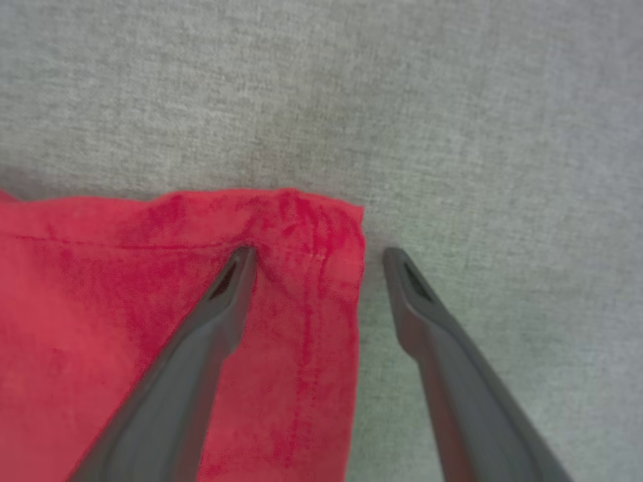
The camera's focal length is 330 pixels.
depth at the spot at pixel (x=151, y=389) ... 6.0 cm
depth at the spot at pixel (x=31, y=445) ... 9.1 cm
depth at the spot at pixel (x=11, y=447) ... 9.0 cm
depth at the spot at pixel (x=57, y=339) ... 8.8 cm
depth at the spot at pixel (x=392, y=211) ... 10.0 cm
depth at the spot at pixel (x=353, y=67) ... 9.2 cm
